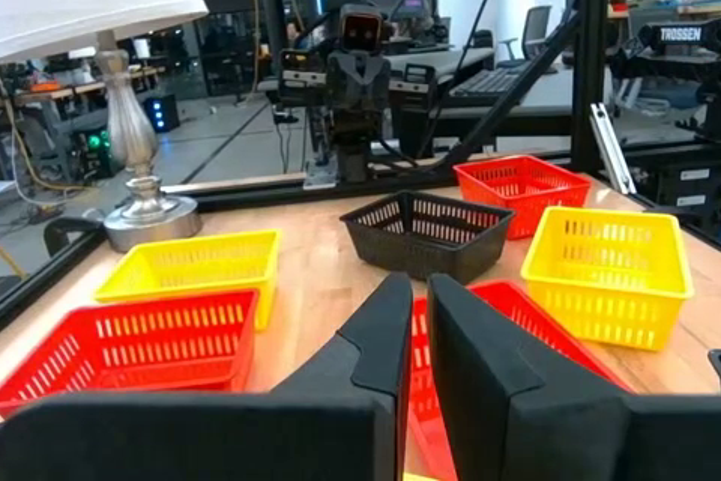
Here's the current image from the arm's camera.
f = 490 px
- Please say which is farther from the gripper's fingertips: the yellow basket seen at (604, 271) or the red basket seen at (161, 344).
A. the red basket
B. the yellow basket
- B. the yellow basket
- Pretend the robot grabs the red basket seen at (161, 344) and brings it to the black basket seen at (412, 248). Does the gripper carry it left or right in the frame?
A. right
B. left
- A. right
